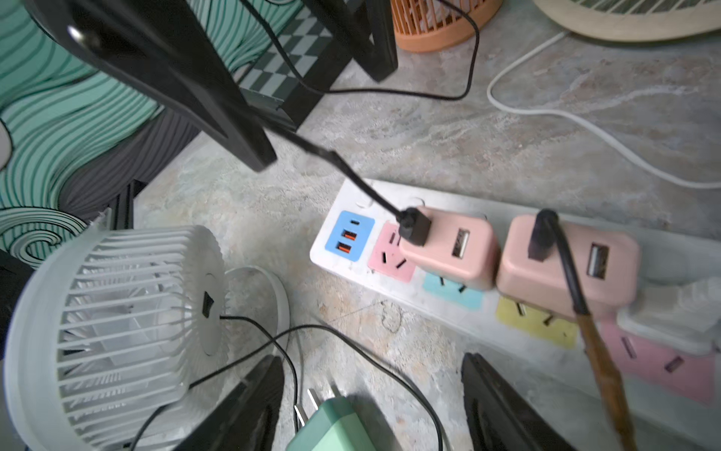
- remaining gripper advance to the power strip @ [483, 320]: 42 millimetres.
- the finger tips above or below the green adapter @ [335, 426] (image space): Above.
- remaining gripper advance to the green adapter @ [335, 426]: 25 millimetres.
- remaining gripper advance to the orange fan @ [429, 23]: 280 millimetres.
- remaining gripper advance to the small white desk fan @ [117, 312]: 43 millimetres.
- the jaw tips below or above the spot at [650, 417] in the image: Above.
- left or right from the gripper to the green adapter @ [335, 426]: Left.
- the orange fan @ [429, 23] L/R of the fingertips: Right.
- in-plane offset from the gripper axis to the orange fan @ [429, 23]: Right 66 millimetres; up 146 millimetres.
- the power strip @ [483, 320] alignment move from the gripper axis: Right 65 millimetres; down 22 millimetres.
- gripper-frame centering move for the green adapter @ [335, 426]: Left 21 millimetres; down 88 millimetres.
